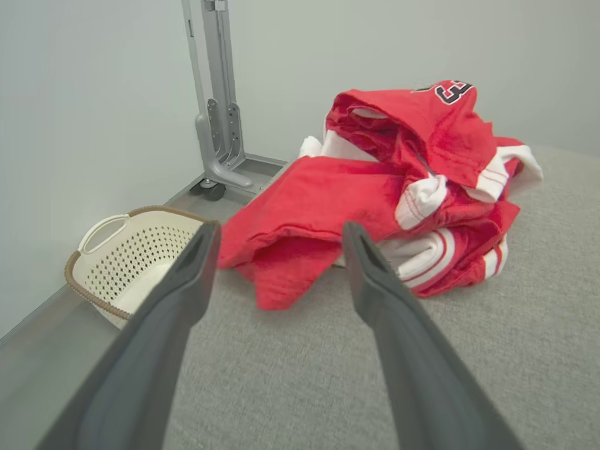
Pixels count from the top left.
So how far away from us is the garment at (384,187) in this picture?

8.4in

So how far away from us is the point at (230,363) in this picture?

8.1in

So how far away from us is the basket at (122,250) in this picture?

25.0in

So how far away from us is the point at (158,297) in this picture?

2.8in

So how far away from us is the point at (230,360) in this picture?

8.1in

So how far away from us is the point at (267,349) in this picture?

8.2in

